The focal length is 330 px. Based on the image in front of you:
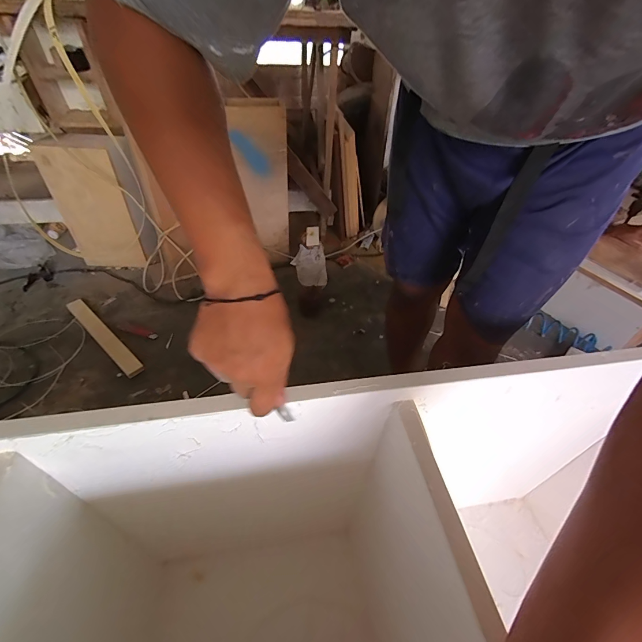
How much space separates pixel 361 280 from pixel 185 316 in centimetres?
73.3

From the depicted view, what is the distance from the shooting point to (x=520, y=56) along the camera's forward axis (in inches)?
7.48

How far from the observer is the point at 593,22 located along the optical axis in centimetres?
15.2

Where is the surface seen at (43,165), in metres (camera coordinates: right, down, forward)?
(-0.930, -0.520, 1.110)

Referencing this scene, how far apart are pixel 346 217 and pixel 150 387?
1.149m

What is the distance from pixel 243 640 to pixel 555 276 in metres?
0.825

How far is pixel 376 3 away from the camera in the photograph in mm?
200

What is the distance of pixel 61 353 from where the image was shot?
42.66 inches

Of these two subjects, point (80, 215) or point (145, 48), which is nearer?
point (145, 48)

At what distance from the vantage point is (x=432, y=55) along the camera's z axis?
214 mm

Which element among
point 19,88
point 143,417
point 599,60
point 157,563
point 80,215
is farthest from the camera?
point 80,215

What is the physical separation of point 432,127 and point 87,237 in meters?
1.347

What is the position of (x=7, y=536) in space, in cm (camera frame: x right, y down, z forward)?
(-28.3, 19.4, 29.9)

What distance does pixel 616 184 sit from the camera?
0.403 meters

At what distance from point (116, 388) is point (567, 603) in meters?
1.117

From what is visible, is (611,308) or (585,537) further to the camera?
(611,308)

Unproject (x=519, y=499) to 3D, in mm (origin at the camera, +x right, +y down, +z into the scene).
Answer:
(455, 409, 760)

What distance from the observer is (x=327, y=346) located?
1139 mm

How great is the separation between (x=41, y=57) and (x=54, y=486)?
1.221 metres

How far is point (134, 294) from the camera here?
4.289 feet

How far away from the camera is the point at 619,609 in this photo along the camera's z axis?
14.1cm

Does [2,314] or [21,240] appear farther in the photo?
[21,240]

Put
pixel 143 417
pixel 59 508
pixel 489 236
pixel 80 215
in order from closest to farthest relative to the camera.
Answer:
pixel 143 417 → pixel 59 508 → pixel 489 236 → pixel 80 215
